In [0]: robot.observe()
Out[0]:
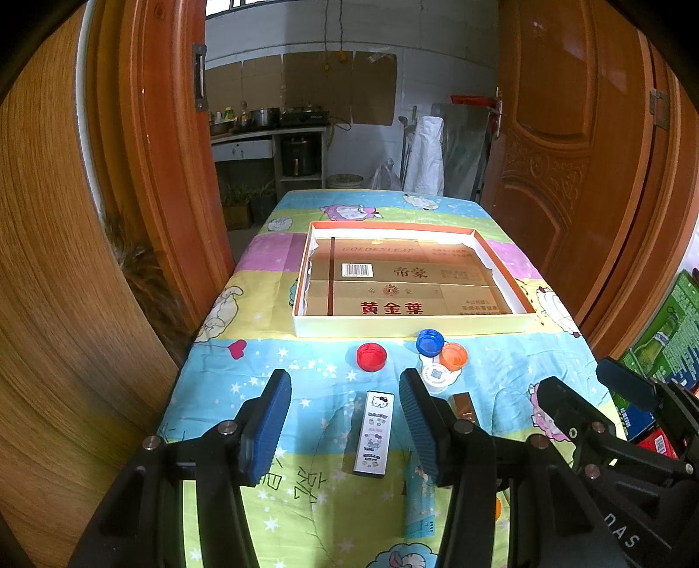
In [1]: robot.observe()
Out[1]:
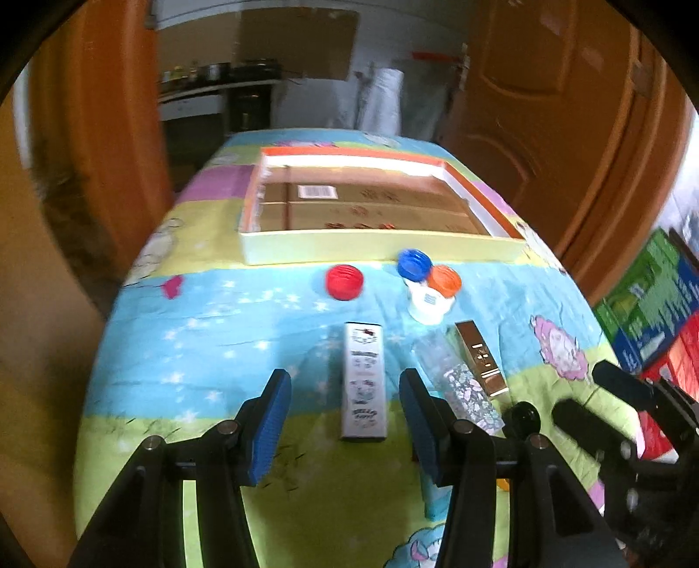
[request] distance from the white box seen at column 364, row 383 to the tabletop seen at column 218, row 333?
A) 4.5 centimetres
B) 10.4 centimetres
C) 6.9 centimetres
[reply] B)
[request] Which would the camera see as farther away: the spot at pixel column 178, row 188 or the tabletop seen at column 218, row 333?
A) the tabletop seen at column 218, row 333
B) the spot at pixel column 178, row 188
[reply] B)
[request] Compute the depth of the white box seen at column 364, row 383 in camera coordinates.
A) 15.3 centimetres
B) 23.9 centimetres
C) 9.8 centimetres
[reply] A)
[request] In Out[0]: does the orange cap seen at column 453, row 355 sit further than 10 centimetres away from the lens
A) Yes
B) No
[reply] A)
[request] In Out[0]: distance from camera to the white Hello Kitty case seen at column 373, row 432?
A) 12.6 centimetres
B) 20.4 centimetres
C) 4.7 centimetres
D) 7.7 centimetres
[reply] B)
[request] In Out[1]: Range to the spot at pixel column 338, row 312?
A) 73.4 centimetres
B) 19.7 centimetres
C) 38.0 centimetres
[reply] B)
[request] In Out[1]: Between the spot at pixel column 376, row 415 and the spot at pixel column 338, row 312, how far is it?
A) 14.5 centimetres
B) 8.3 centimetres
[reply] B)
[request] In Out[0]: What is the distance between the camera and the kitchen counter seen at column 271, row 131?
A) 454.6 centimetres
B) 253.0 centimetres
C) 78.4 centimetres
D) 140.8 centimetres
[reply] D)
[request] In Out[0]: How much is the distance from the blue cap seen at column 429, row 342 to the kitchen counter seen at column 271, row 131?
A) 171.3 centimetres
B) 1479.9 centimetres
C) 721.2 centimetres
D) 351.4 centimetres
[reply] A)
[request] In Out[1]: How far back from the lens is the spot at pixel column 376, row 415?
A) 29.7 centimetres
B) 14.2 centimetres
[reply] B)
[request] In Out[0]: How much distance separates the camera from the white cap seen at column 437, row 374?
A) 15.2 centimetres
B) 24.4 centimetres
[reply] B)
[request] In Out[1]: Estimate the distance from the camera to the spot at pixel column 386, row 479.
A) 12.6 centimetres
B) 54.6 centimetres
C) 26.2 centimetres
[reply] A)
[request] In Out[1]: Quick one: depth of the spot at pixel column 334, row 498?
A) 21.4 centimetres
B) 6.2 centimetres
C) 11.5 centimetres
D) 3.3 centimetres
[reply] C)
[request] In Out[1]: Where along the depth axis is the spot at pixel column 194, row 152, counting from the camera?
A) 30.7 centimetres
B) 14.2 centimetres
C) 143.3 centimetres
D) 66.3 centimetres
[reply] C)
